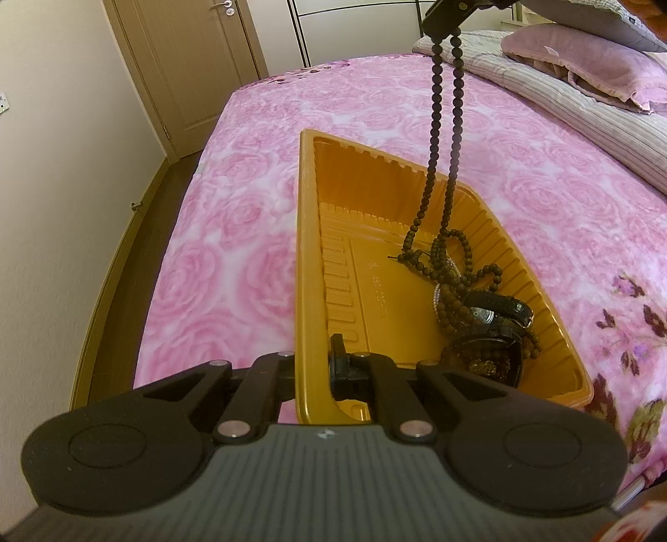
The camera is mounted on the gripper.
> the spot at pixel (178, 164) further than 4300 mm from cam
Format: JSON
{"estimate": false}
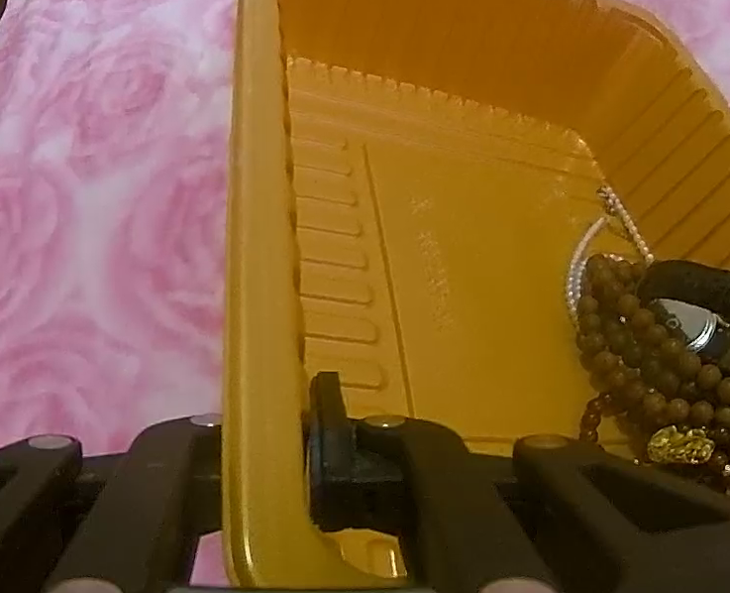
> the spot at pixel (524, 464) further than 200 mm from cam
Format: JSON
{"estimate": false}
